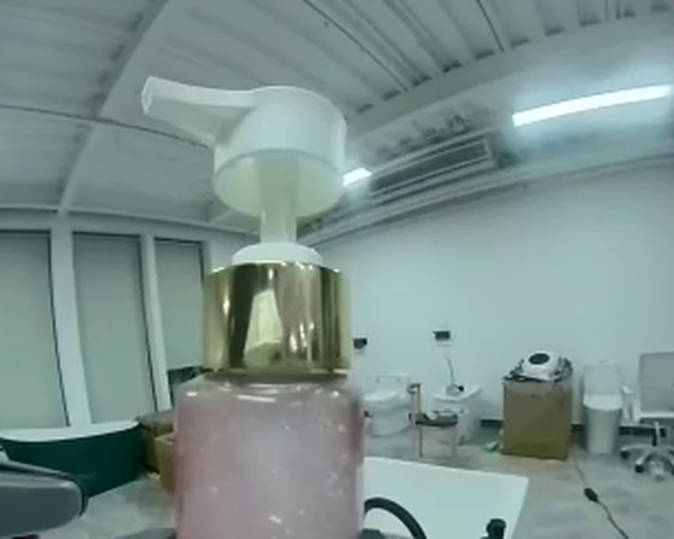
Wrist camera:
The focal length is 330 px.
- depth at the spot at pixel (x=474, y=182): 3.4m
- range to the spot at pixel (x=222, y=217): 4.0m
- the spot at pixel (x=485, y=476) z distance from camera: 1.1m
